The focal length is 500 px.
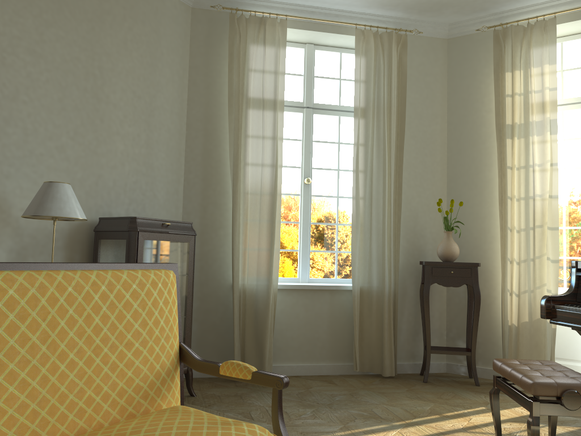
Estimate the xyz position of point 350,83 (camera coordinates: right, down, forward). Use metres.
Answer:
(0.66, -1.46, 5.46)

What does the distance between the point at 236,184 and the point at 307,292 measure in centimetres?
125

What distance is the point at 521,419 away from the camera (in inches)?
144

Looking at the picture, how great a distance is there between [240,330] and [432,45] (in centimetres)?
354

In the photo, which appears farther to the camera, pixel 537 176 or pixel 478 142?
pixel 478 142

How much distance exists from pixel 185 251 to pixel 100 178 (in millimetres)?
884

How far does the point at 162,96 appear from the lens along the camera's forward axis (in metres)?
4.52

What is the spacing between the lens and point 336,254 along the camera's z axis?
17.3 feet

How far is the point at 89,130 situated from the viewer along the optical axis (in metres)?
3.89

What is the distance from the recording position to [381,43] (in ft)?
16.5

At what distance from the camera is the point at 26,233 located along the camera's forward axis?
347 cm

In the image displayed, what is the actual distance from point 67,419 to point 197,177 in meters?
3.32

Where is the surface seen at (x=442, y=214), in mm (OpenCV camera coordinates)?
(1482, -30, 4894)

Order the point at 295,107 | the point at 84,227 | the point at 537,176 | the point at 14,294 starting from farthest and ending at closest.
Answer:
the point at 295,107 > the point at 537,176 > the point at 84,227 > the point at 14,294

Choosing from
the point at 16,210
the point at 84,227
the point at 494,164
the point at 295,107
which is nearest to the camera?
the point at 16,210

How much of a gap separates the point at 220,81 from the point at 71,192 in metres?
2.16

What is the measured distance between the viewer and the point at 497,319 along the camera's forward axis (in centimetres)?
488

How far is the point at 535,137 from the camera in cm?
468

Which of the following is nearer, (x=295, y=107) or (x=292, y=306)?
(x=292, y=306)

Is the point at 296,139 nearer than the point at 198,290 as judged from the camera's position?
No

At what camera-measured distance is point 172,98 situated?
462 cm

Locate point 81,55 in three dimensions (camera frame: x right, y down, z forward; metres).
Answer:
(-1.60, -1.24, 3.85)

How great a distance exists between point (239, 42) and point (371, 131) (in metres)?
1.52
